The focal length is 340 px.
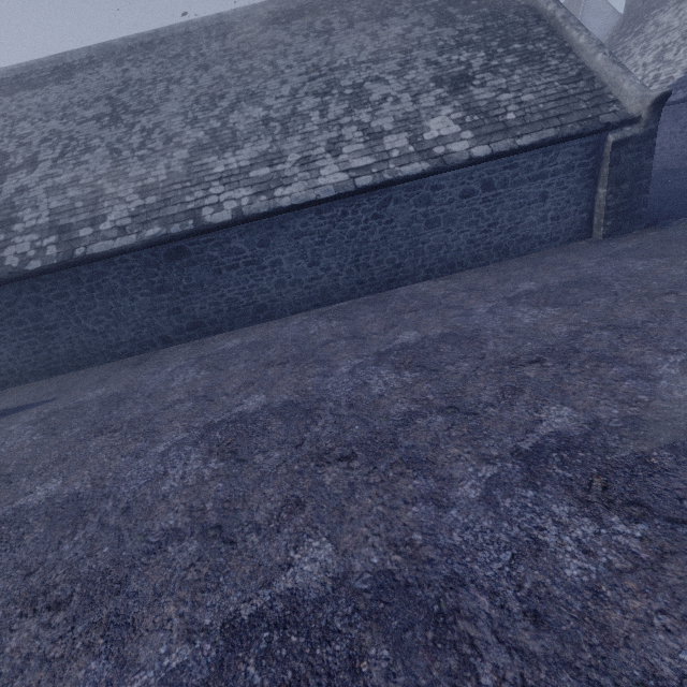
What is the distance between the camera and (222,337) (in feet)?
31.6

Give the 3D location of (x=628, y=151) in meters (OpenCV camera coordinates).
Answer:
(7.32, -4.92, 8.82)

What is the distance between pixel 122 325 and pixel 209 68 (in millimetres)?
8600

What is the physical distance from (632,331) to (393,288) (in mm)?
5677

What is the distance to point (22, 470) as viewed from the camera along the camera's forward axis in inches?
233

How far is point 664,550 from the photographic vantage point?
2756mm

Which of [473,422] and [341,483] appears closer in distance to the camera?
[341,483]

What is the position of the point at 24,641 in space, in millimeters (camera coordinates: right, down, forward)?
(-3041, 2837, 3271)

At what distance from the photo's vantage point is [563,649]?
2.37 m

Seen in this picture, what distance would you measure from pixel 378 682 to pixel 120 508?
385 centimetres

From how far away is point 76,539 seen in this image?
4.25m

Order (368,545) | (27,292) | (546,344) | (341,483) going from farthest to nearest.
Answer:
1. (27,292)
2. (546,344)
3. (341,483)
4. (368,545)

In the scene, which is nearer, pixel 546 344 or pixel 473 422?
pixel 473 422

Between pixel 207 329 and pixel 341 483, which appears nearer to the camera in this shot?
pixel 341 483

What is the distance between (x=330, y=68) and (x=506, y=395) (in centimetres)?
1090

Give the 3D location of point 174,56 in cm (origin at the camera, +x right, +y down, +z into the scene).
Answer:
(-563, -957, 1145)

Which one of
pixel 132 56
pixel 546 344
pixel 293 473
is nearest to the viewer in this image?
pixel 293 473

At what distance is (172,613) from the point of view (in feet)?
10.5

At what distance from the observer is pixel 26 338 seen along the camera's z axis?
30.7ft

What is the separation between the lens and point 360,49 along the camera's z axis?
1052cm

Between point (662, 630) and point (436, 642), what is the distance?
1527 mm

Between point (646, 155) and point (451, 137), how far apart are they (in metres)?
5.08

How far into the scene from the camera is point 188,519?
4.14 metres
